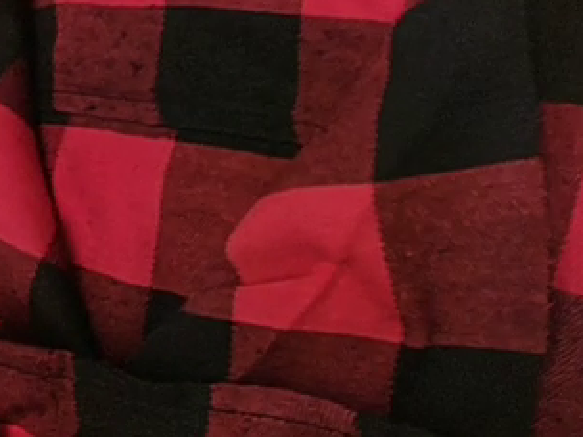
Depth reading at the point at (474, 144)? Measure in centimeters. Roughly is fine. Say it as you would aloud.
Thirteen centimetres
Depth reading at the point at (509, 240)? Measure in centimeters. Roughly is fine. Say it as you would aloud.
Twelve centimetres
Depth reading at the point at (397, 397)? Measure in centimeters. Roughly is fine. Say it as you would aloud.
Thirteen centimetres
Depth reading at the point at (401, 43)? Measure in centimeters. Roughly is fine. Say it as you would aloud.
Fourteen centimetres
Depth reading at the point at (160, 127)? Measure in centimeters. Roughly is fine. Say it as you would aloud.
Seventeen centimetres
